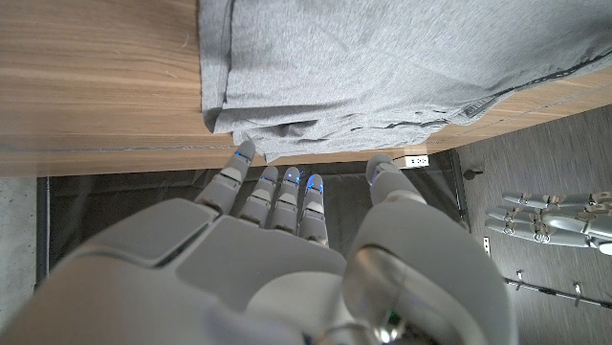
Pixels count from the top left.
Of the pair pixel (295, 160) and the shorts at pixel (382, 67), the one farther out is pixel (295, 160).
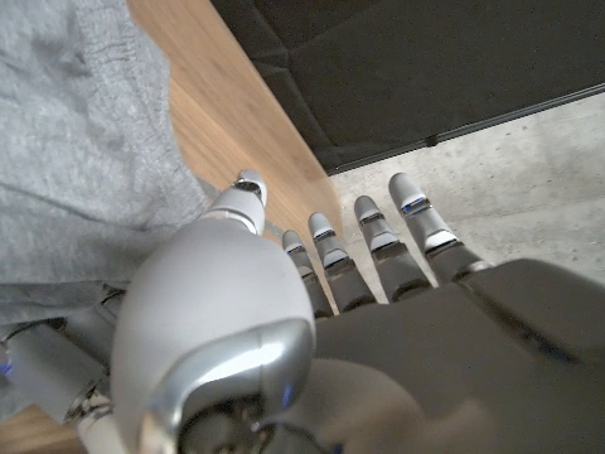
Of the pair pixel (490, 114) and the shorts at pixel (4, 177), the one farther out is pixel (490, 114).
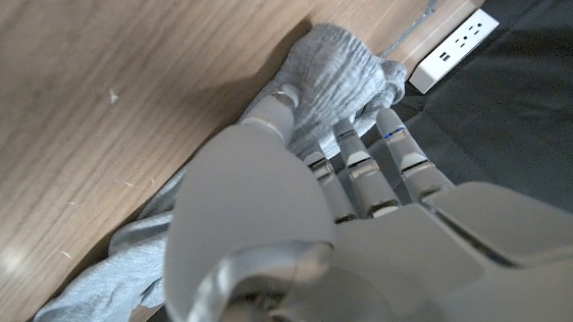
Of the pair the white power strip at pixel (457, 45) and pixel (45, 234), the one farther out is the white power strip at pixel (457, 45).
